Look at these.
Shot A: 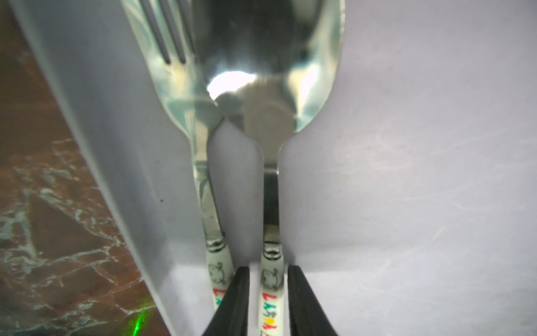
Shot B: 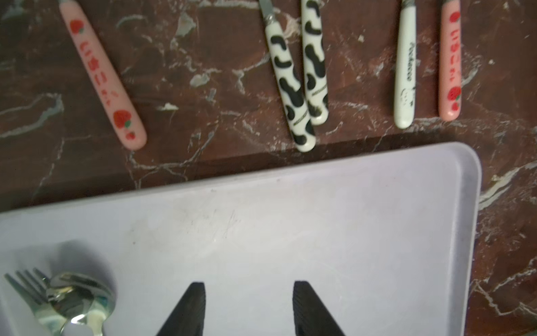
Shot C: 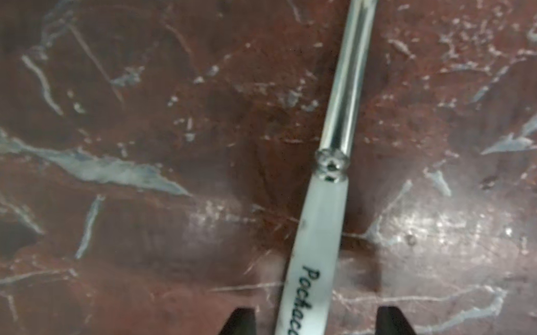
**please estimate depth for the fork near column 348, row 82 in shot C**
Close to 7.9 centimetres.

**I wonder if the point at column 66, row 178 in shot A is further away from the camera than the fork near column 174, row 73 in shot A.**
yes

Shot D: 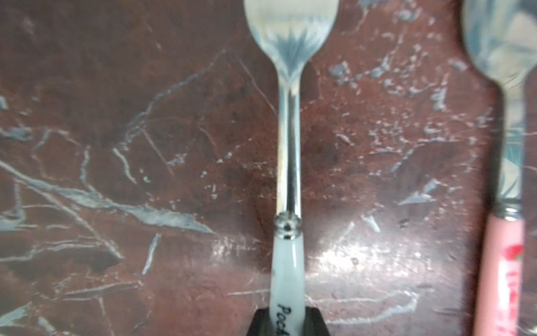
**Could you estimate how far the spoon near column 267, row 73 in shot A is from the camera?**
The spoon near column 267, row 73 in shot A sits about 5.6 centimetres away.

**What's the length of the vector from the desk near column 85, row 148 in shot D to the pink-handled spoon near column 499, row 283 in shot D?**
The distance is about 17.1 centimetres.

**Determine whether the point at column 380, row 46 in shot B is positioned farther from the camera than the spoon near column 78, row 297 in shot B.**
yes

